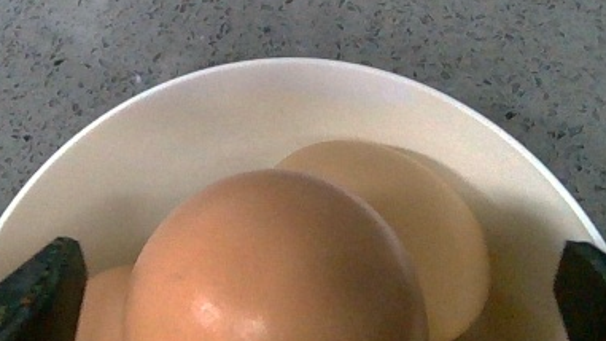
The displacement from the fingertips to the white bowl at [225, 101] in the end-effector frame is 1.5 centimeters left, 0.4 centimeters up and 4.5 centimeters forward.
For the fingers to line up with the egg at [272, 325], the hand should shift 0.6 centimeters left.
